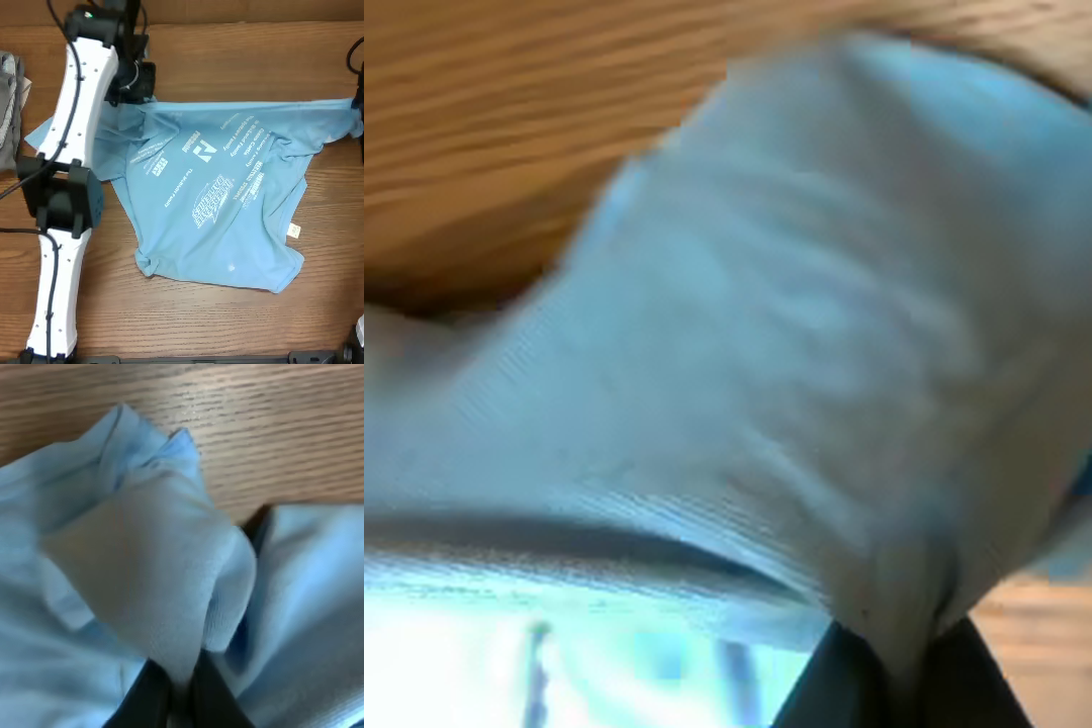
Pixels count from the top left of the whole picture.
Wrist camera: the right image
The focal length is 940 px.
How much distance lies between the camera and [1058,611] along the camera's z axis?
229mm

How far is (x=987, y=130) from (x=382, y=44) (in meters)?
0.161

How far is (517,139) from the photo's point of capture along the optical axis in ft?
0.813

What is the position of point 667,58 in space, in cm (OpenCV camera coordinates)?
(-1.3, -7.1, 22.0)

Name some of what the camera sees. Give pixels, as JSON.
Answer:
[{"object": "cloth", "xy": [852, 381]}]

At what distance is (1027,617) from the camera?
234 mm

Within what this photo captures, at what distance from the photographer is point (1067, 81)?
179 millimetres

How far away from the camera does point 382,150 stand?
269 millimetres

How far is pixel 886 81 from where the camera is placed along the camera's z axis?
189 mm

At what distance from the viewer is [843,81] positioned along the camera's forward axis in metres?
0.192

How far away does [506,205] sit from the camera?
0.257 metres

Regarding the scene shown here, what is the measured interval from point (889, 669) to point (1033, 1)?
14.6 cm

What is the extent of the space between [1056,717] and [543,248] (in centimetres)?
18.4

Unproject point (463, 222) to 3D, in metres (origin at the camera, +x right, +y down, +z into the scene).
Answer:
(-0.069, -0.038, 0.266)
